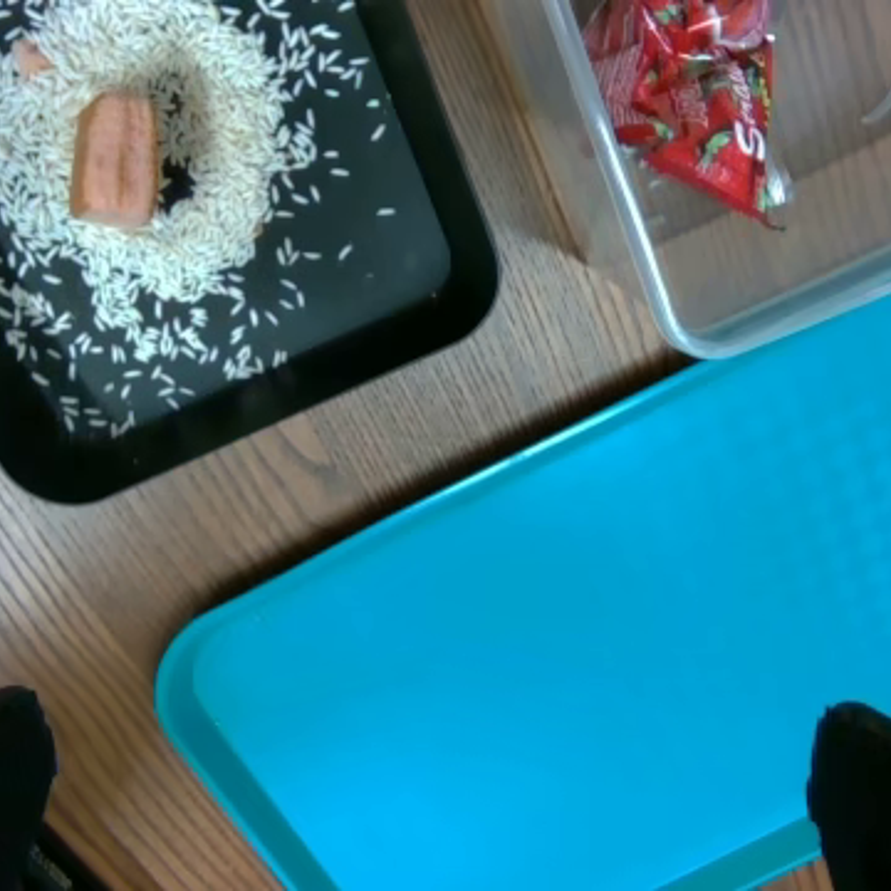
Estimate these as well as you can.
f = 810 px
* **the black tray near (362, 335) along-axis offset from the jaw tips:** 0.232 meters
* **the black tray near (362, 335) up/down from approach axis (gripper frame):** Down 0.027 meters
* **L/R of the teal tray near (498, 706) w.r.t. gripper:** Right
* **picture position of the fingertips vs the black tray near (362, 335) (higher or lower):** Lower
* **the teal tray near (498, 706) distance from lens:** 0.390 meters
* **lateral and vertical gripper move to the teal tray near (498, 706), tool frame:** Right 0.031 meters, down 0.212 meters
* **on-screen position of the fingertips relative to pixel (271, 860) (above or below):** Above
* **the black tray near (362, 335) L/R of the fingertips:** Left
